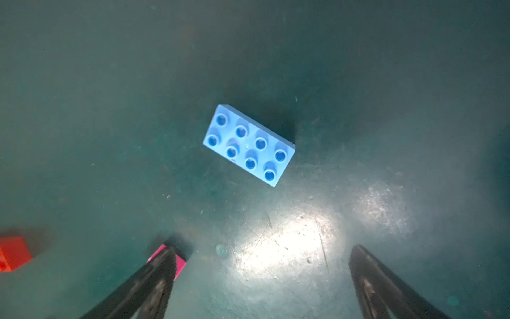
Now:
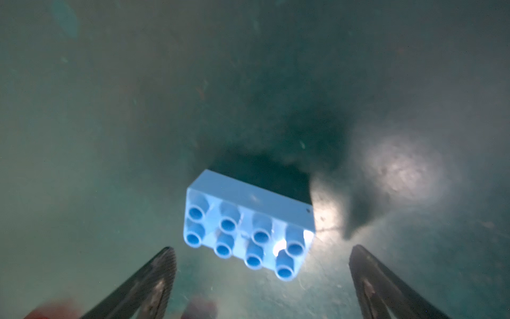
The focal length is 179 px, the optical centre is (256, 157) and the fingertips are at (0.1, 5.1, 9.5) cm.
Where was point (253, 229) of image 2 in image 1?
[256, 139]
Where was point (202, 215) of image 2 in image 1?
[225, 122]
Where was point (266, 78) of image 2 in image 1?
[283, 51]
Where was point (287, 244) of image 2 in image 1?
[275, 153]
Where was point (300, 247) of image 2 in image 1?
[284, 155]
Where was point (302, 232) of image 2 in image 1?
[287, 147]
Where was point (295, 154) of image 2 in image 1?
[290, 104]
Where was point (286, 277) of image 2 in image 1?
[270, 180]
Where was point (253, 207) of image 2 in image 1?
[258, 126]
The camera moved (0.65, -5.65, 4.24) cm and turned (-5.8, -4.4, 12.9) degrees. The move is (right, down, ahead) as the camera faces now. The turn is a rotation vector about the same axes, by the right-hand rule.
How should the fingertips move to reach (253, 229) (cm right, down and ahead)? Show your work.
Match in image 1: (256, 139)
Lens distortion: small
Without the rotation = (256, 139) rotated by (5.8, 4.4, -12.9) degrees = (264, 119)
Shift in y = 119 - 229 = -110 px
Pixels from centre = 119 - 157 = -38 px
Depth = (focal length · move down - pixels from centre · move ahead) / shift = (179 · (-5.65) - (-38) · 4.24) / (-110) = (-1011.35 - (-161.12)) / (-110) = -850.23 / (-110) = 7.7 cm
Right of the camera ≈ -0.2 cm
Down from the camera ≈ 2.9 cm
Offset = (right, down, depth) - fingertips = (-0.2, 2.9, 7.7) - (0.1, 5.1, 9.5) = (-0.3, -2.2, -1.8) cm
Between the fingers? no
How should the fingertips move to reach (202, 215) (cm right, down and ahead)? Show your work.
Match in image 1: (225, 122)
Lens distortion: small
Without the rotation = (225, 122) rotated by (5.8, 4.4, -12.9) degrees = (229, 110)
Shift in y = 110 - 215 = -105 px
Pixels from centre = 110 - 157 = -47 px
Depth = (focal length · move down - pixels from centre · move ahead) / shift = (179 · (-5.65) - (-47) · 4.24) / (-105) = (-1011.35 - (-199.28)) / (-105) = -812.07 / (-105) = 7.7 cm
Right of the camera ≈ -2.3 cm
Down from the camera ≈ 2.3 cm
Offset = (right, down, depth) - fingertips = (-2.3, 2.3, 7.7) - (0.1, 5.1, 9.5) = (-2.4, -2.8, -1.8) cm
Between the fingers? no
